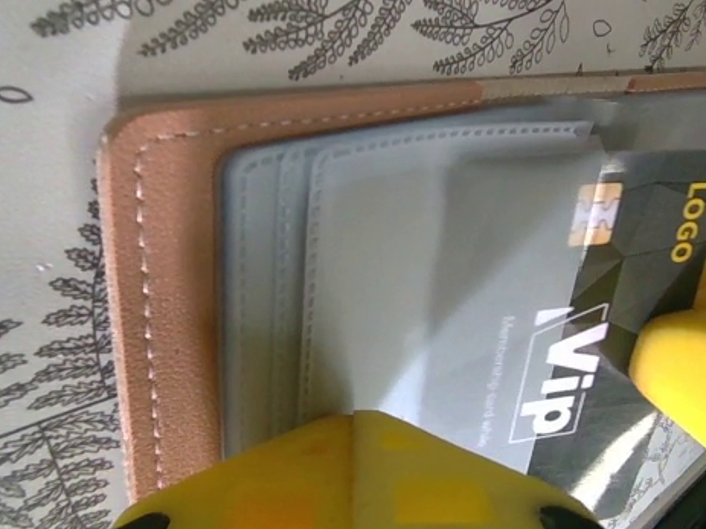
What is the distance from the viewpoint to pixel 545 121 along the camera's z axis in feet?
0.322

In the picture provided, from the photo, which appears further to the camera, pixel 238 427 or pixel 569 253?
pixel 569 253

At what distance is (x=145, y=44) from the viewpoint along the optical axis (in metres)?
0.060

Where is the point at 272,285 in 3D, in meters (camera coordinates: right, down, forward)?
(-0.010, 0.003, 0.076)

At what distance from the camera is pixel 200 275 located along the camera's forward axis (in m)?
0.072

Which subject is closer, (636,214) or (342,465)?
(342,465)

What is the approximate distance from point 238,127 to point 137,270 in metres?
0.020

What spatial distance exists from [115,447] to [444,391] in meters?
0.054

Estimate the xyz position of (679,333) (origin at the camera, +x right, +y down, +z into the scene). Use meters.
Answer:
(0.059, 0.012, 0.109)

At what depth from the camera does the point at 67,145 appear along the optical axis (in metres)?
0.060

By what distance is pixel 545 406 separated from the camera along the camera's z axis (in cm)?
11.9

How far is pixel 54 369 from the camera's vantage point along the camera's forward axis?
7.0 cm

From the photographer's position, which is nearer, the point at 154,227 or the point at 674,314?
the point at 154,227

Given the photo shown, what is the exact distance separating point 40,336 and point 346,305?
39mm

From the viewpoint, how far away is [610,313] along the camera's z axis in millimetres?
112

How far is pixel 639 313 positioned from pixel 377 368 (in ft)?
0.180

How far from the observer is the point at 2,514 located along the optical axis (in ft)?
0.242

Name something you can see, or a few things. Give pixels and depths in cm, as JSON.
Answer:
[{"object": "open card holder", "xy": [162, 301], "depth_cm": 7.0}, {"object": "dark credit card", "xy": [612, 301], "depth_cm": 11.1}]
